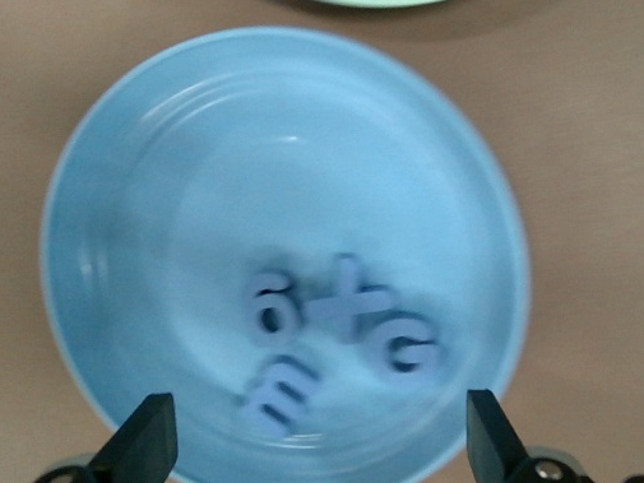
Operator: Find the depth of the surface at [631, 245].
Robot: approx. 0.190 m
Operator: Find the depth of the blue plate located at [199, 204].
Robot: approx. 0.225 m
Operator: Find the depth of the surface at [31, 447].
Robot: approx. 0.277 m
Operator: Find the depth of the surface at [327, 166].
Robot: approx. 0.209 m
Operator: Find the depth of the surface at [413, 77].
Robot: approx. 0.173 m
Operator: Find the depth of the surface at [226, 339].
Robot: approx. 0.235 m
